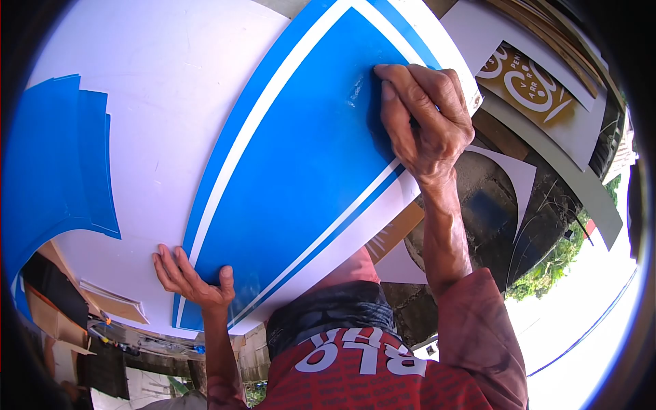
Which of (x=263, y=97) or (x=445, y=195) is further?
(x=445, y=195)

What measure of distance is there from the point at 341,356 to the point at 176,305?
40.2 centimetres

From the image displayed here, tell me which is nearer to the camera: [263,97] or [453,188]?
[263,97]

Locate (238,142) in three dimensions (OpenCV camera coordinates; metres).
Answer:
(-0.073, -0.060, 0.165)

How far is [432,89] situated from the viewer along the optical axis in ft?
0.393

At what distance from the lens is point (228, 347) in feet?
1.047

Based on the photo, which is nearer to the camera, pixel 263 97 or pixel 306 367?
pixel 263 97

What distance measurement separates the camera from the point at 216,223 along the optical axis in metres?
0.227

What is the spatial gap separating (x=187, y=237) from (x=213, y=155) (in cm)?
12.9

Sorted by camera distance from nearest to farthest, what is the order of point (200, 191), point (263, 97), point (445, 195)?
point (263, 97) < point (200, 191) < point (445, 195)

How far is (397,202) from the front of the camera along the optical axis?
0.976 ft

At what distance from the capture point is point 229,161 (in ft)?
0.577

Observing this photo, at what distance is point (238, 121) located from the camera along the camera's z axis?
0.497ft

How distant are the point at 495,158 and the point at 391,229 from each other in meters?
0.626

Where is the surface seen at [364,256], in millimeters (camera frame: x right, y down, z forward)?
(110, 118, 540)

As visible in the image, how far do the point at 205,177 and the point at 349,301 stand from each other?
0.417 m

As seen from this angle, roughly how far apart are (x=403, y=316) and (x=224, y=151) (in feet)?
3.331

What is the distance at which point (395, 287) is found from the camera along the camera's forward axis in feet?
3.103

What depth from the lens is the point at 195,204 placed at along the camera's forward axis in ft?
0.648

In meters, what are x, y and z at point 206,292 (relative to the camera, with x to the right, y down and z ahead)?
(-0.184, 0.127, 0.276)

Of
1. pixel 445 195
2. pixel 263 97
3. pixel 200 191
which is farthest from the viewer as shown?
pixel 445 195

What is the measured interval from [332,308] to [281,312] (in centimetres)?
14.7

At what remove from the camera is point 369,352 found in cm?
21.2
